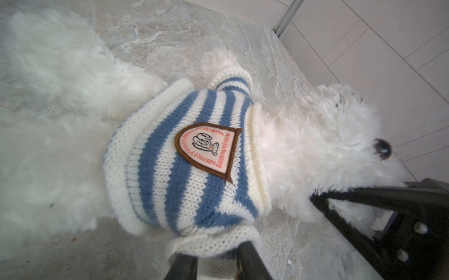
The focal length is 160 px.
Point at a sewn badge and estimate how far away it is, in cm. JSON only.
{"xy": [204, 142], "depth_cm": 9.1}
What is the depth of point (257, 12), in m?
0.567
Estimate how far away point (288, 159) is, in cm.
11.5
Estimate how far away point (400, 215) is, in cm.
11.8
